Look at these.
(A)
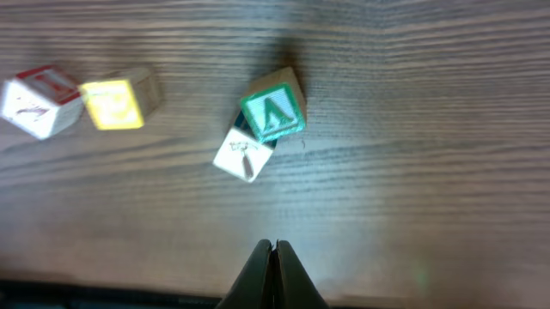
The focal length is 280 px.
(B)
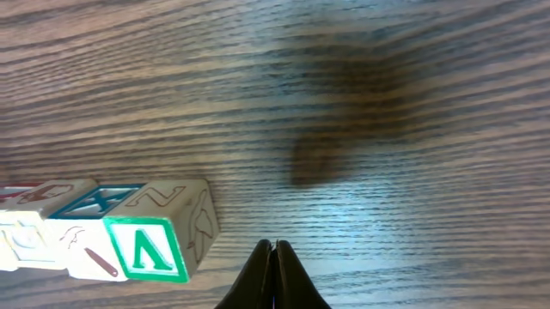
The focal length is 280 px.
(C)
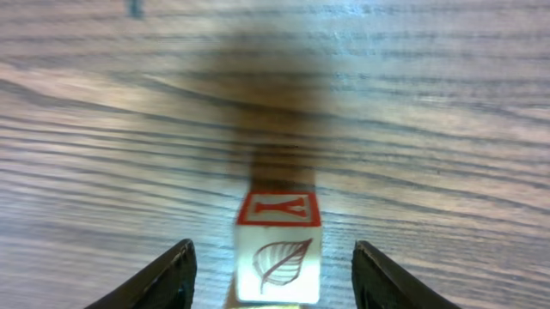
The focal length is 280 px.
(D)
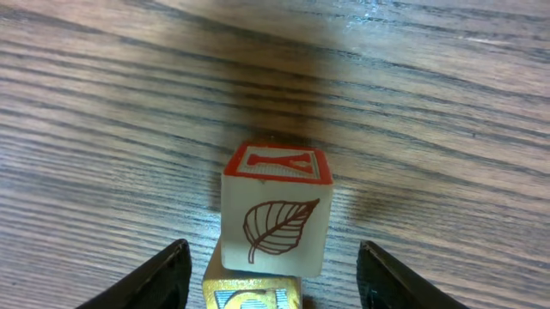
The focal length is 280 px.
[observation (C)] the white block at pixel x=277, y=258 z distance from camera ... 9.4 cm
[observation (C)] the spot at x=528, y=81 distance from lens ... 10.3 cm
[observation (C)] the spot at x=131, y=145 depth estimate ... 12.0 cm
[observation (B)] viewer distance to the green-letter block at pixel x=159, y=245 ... 10.1 cm
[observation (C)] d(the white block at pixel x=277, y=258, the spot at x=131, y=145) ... 7.8 cm
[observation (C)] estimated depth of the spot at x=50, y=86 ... 11.6 cm
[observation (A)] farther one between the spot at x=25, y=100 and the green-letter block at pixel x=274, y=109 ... the spot at x=25, y=100
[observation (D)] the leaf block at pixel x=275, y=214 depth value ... 7.4 cm
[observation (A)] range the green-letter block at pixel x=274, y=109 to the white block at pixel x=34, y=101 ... 14.8 cm
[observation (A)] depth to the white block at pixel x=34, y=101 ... 16.8 cm
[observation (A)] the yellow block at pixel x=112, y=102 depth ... 16.2 cm
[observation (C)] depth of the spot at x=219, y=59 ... 10.8 cm
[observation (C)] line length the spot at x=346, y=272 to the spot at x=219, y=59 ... 10.9 cm
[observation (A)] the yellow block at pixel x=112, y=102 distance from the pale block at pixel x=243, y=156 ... 8.3 cm
